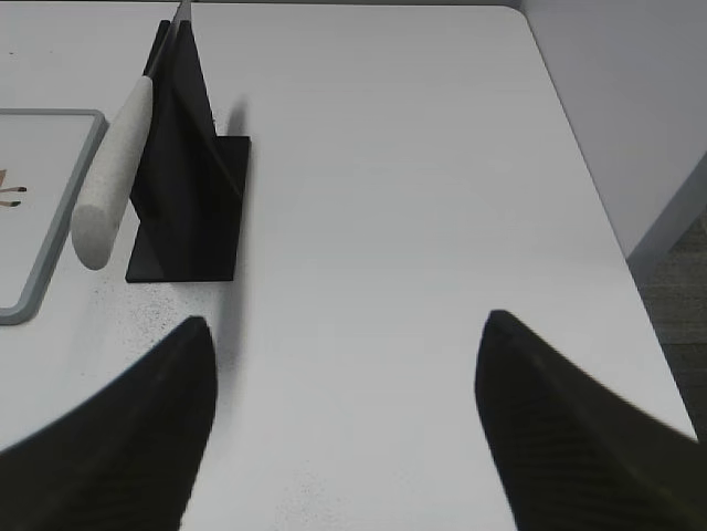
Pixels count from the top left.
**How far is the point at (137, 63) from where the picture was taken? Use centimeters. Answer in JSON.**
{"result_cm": 56.3}

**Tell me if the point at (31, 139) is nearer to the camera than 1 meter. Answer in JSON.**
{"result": true}

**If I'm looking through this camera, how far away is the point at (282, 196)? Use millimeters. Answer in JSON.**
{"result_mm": 465}

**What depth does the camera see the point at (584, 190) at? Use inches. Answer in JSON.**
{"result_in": 18.9}

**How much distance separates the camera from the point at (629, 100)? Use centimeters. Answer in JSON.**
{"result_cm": 44.1}

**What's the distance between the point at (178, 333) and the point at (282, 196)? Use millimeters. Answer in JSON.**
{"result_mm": 363}

